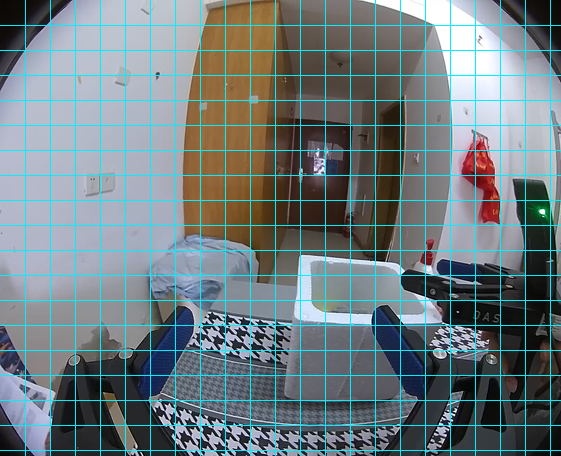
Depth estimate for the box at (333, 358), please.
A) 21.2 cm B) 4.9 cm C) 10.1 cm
A
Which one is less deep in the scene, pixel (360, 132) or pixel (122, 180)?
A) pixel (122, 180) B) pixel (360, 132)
A
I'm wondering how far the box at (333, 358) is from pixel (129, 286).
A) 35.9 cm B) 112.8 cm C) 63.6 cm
B
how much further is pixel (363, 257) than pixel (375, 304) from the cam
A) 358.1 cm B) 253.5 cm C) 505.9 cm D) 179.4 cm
B
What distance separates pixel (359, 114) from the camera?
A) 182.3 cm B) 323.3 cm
B
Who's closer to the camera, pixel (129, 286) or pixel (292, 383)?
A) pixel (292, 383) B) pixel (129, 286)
A
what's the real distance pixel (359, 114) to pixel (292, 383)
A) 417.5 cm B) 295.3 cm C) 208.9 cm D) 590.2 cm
A
